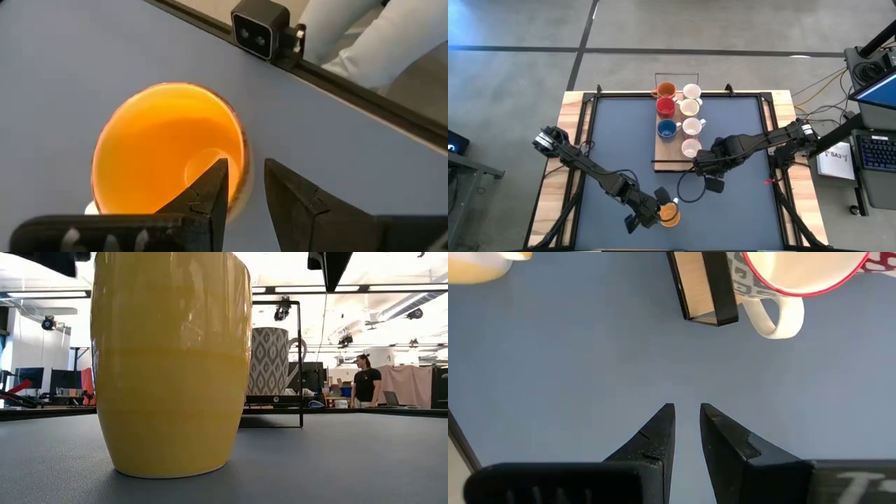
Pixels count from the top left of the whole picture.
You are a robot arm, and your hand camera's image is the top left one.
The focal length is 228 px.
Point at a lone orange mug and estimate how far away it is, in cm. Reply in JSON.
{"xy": [168, 151], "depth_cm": 17.8}
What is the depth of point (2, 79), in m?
0.319
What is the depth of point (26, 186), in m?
0.254
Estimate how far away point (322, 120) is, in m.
0.211
